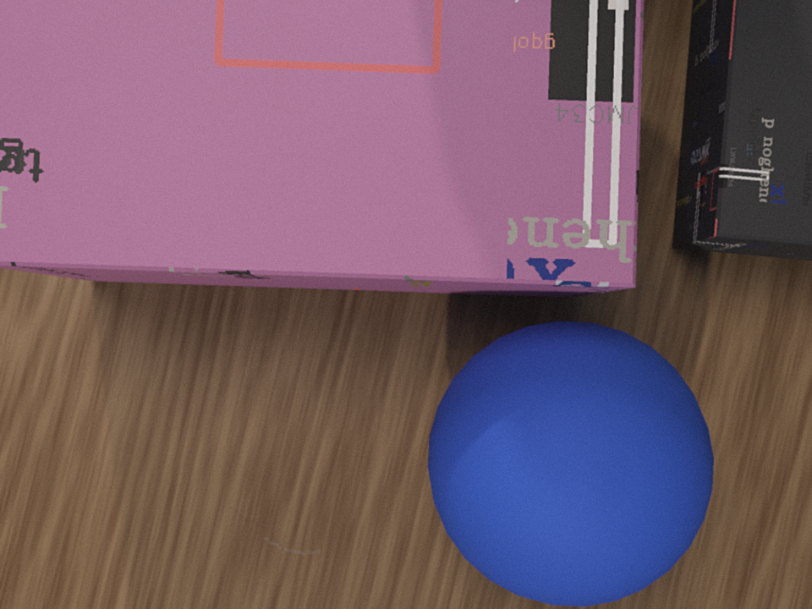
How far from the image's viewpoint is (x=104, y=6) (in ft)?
0.67

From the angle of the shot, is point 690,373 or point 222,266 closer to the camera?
point 222,266

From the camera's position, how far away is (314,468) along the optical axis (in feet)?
0.91

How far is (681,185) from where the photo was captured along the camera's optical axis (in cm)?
27.5

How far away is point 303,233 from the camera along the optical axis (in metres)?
0.20

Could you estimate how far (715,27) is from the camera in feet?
0.84

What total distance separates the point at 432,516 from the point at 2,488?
0.381 feet

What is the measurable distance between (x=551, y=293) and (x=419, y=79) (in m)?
0.08

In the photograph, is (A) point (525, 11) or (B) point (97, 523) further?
(B) point (97, 523)

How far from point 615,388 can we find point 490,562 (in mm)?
48

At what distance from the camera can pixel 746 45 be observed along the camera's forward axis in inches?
9.51

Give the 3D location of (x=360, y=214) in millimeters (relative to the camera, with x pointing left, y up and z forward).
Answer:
(9, 18, 203)

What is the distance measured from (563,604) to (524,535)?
26 mm

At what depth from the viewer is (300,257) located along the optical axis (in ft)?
0.66

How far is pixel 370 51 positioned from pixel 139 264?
0.06 m

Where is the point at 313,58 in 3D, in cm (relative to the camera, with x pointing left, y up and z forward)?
(1.8, 4.9, 20.3)

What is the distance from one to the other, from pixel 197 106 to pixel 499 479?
0.323ft

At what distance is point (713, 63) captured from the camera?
0.836 feet

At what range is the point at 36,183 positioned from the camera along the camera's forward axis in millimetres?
202

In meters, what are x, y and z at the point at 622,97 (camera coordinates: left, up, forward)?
(-0.043, 0.041, 0.203)

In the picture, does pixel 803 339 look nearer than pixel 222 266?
No
